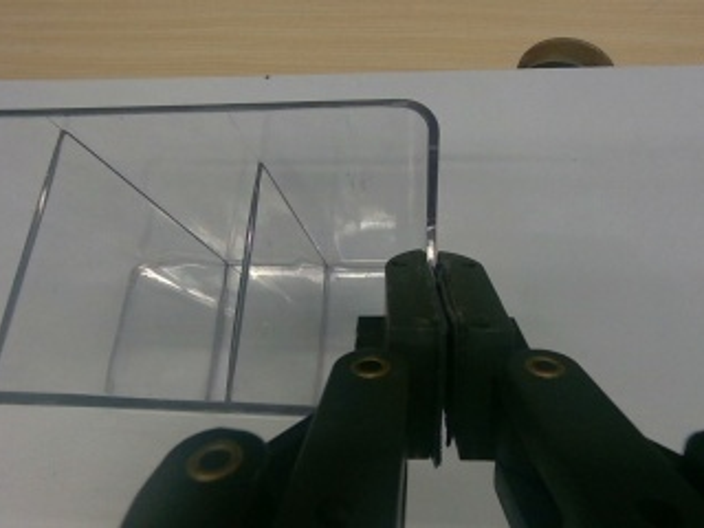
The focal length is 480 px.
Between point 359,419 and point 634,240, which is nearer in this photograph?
point 359,419

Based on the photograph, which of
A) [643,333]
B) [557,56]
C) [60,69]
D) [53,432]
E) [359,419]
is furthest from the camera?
[60,69]

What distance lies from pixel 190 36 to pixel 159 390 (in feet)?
0.649

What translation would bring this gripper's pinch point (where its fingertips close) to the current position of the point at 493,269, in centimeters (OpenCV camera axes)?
(3.9, -0.4, 7.4)

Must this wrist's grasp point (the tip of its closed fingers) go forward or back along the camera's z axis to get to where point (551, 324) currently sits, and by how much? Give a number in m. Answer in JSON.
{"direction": "forward", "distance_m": 0.064}

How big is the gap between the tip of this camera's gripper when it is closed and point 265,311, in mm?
109

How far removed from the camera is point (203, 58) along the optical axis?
271 millimetres

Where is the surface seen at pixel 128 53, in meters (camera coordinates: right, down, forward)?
(-0.126, -0.119, 0.280)

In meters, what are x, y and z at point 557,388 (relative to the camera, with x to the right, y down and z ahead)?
(0.029, 0.017, 0.065)

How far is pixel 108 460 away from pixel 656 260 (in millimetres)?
222

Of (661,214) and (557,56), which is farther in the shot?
(557,56)

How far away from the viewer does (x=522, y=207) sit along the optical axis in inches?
7.53

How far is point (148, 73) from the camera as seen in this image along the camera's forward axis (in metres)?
0.273

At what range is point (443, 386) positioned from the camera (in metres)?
0.079

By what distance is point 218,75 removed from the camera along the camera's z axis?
265mm

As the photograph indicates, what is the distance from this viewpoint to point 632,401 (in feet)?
0.533

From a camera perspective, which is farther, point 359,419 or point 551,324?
point 551,324

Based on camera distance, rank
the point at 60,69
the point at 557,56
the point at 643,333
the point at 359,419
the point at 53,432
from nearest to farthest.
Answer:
the point at 359,419
the point at 643,333
the point at 53,432
the point at 557,56
the point at 60,69

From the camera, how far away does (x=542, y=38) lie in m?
0.242

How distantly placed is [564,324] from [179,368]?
15.3 cm

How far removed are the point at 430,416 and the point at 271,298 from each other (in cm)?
13.7

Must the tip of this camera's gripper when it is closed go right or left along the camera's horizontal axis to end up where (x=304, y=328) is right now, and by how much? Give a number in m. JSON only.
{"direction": "left", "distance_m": 0.037}

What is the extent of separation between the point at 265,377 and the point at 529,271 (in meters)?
0.112

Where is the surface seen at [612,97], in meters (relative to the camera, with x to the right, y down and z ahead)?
(0.114, -0.073, 0.200)

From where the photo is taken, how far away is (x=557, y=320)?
0.575ft

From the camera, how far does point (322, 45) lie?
262mm

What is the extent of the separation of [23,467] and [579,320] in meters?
0.219
